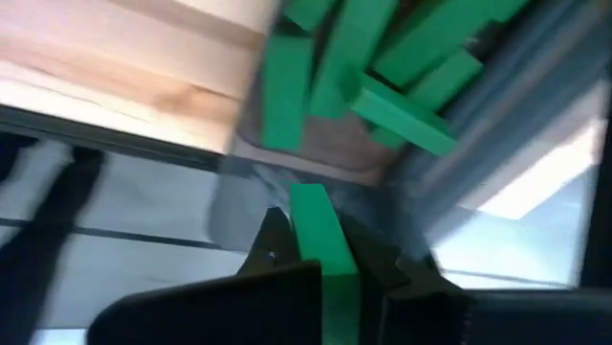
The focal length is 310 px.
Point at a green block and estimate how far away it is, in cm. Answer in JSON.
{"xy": [360, 27], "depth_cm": 14.7}
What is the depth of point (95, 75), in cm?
17.7
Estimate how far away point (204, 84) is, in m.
0.189
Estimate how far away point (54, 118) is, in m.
0.194
